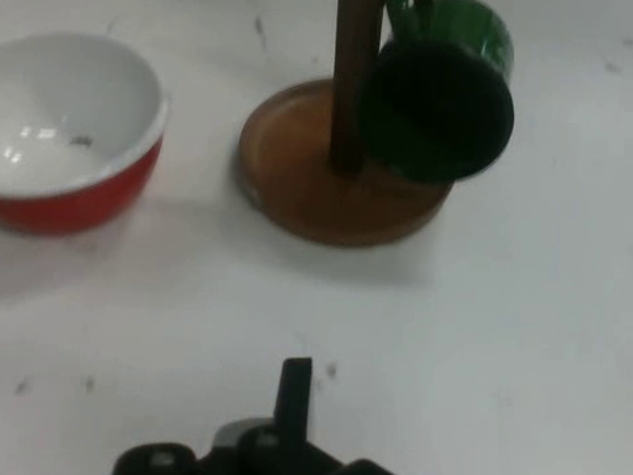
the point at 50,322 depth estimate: 18.5 inches
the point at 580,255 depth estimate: 20.1 inches
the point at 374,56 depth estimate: 18.1 inches
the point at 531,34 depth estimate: 26.2 inches
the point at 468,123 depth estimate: 17.8 inches
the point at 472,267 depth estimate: 19.8 inches
